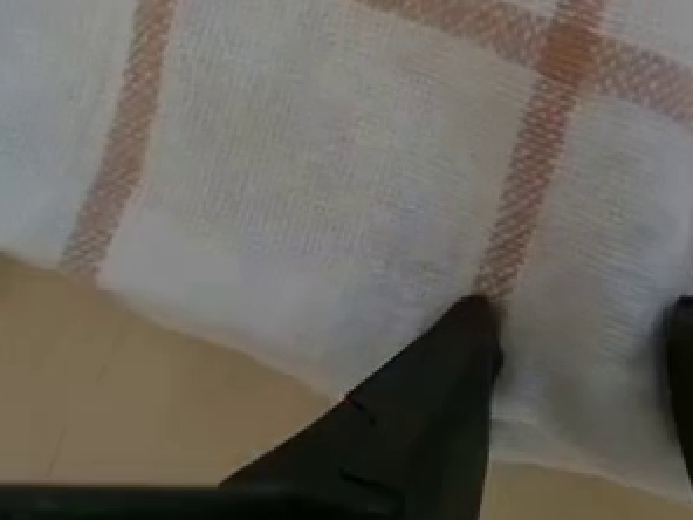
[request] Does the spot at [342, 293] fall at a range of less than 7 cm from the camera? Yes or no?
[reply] No.
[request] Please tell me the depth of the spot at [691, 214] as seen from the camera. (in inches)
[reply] 3.9
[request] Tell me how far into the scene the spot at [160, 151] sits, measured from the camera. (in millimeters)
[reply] 113
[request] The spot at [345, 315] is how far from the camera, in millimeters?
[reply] 111
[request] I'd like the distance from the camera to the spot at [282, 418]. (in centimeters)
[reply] 12.1
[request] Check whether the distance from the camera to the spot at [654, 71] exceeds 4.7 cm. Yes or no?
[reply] Yes.
